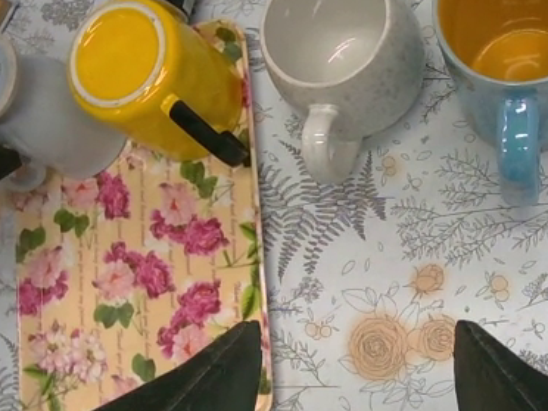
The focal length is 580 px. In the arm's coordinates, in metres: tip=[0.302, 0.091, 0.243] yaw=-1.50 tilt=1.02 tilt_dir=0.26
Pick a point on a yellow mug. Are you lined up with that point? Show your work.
Yellow mug: at (146, 75)
Going straight down, the gripper lands at: (465, 332)
Error right in the picture ≈ -0.177 m
Error up in the picture ≈ 0.153 m
Picture right, in the arm's axes = (cos(yaw), sin(yaw)) = (cos(-1.50), sin(-1.50)) = (0.071, -0.997)
Picture up, in the arm's axes = (-sin(yaw), cos(yaw)) = (0.997, 0.071)
Move = error right * picture right + error up * picture up = -0.177 * (0.071, -0.997) + 0.153 * (0.997, 0.071) = (0.140, 0.187) m
Target = tip + move = (0.302, 0.091) + (0.140, 0.187) = (0.442, 0.278) m
Length of the move = sqrt(0.140^2 + 0.187^2) = 0.234 m
Lined up (within 0.02 m)? 0.234 >= 0.02, so no
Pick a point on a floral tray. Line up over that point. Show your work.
Floral tray: at (140, 258)
Going straight down, the gripper lands at: (465, 332)
Error right in the picture ≈ -0.241 m
Error up in the picture ≈ 0.054 m
Picture right, in the arm's axes = (cos(yaw), sin(yaw)) = (cos(-1.50), sin(-1.50)) = (0.071, -0.997)
Picture up, in the arm's axes = (-sin(yaw), cos(yaw)) = (0.997, 0.071)
Move = error right * picture right + error up * picture up = -0.241 * (0.071, -0.997) + 0.054 * (0.997, 0.071) = (0.037, 0.244) m
Target = tip + move = (0.302, 0.091) + (0.037, 0.244) = (0.339, 0.335) m
Length of the move = sqrt(0.037^2 + 0.244^2) = 0.247 m
Lined up before the move (within 0.02 m)? 0.247 >= 0.02, so no
